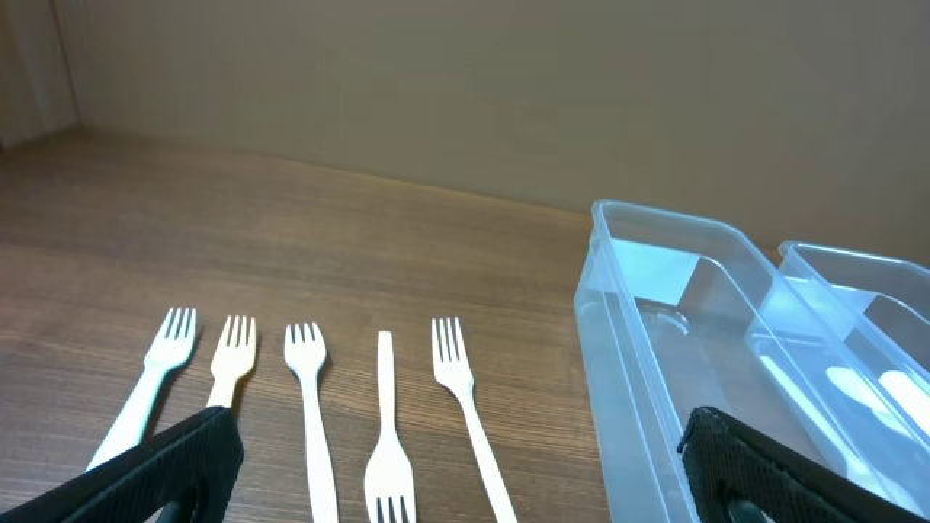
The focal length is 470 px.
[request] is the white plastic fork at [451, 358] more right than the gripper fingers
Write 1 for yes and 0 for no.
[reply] 0
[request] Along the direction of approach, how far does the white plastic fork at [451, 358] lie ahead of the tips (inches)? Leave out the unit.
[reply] 8.5
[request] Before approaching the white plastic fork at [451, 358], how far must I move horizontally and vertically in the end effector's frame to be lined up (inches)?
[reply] 0.4 to the left / 5.8 down
